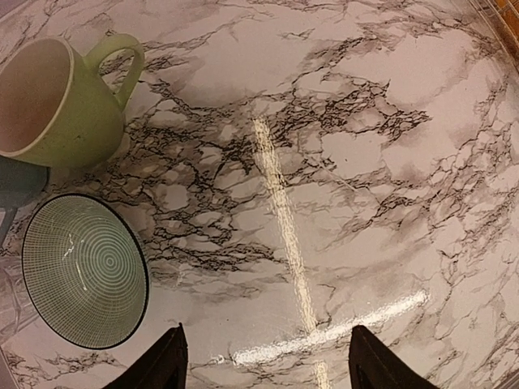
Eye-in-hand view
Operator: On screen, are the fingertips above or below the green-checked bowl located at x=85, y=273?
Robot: Below.
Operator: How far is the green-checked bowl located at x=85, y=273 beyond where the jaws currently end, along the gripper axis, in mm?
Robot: 86 millimetres.
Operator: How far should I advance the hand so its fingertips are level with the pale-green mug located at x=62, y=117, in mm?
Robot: 63 millimetres.
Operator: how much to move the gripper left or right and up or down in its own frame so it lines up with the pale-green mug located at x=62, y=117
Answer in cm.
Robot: 11.3 centimetres left / 7.9 centimetres up.
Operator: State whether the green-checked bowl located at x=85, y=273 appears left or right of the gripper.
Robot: Left.
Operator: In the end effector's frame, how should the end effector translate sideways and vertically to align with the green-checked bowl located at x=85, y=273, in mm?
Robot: 153 millimetres left / 50 millimetres down.
